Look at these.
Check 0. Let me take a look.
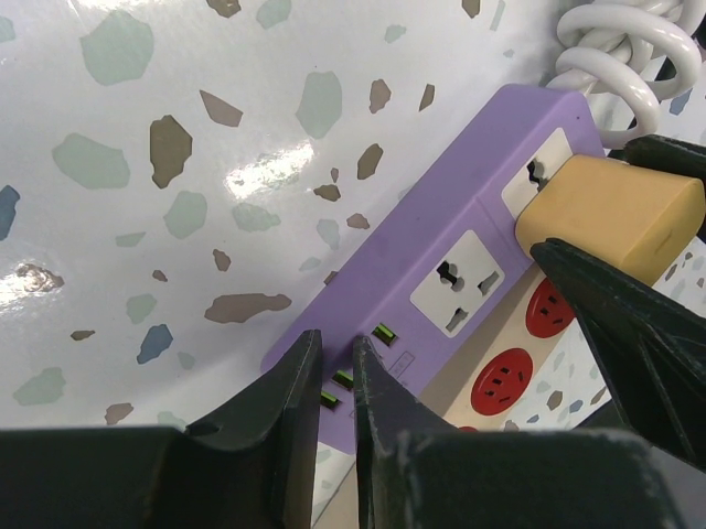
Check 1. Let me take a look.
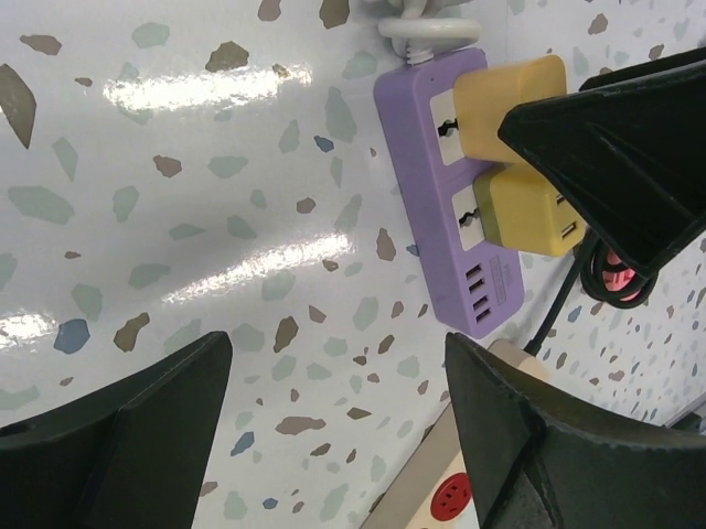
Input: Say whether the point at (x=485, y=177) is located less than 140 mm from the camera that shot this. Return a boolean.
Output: false
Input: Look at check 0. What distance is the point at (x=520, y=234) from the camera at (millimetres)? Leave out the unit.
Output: 159
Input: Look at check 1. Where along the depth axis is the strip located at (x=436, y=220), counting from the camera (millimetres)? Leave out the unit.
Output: 228
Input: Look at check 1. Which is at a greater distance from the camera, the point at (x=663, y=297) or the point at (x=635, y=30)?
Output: point at (x=663, y=297)
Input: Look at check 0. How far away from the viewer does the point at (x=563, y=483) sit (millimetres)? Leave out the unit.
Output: 31
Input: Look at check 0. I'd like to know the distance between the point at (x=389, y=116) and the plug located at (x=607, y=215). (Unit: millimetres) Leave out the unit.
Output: 80
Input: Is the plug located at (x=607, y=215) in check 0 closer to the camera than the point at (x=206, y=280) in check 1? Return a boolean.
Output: true
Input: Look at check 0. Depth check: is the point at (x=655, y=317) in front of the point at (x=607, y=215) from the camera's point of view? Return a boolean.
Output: true
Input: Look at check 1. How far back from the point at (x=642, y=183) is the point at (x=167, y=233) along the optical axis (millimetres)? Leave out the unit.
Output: 48
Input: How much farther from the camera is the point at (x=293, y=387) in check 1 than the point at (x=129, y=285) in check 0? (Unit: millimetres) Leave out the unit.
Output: 105
